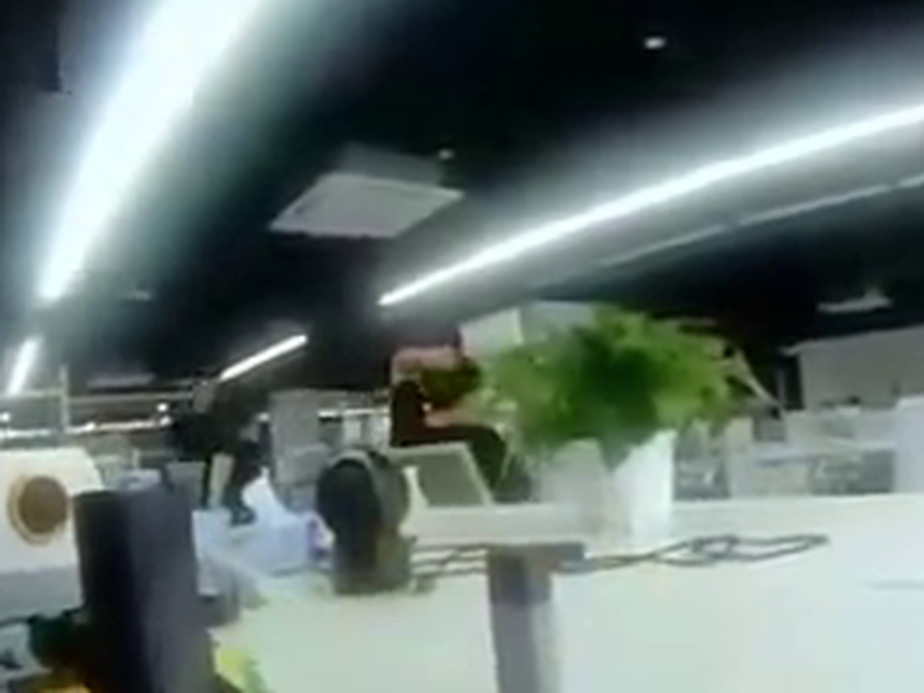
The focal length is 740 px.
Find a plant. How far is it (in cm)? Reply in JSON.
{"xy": [624, 379], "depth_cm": 96.6}
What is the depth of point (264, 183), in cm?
378.8
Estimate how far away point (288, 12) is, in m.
2.45
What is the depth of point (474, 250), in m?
4.80
